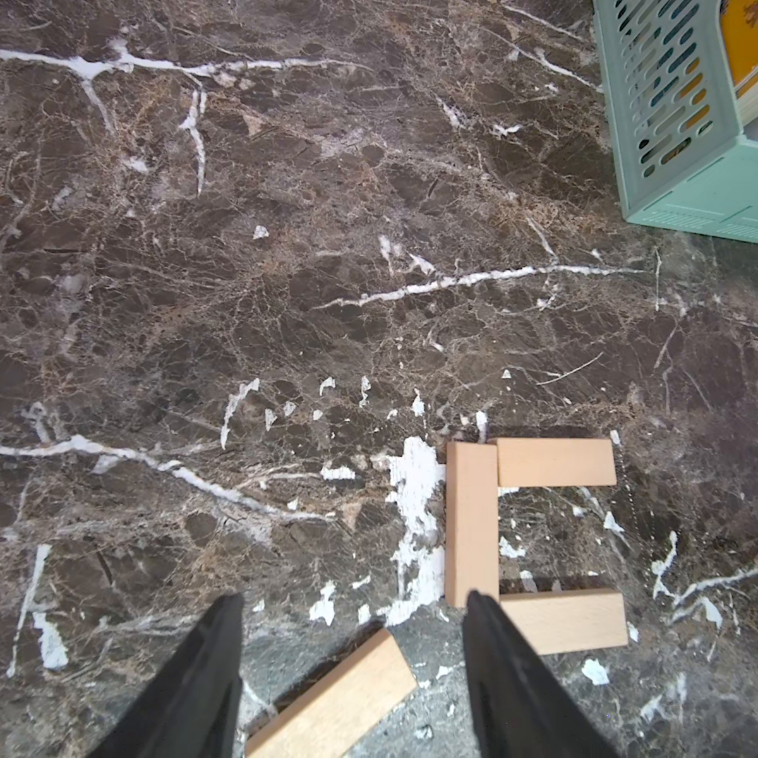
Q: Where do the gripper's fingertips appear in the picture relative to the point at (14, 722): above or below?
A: above
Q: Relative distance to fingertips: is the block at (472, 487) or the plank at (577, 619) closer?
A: block
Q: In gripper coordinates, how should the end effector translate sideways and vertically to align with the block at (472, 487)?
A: 7.1 cm to the right, 8.4 cm down
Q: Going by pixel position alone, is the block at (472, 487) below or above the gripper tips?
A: above
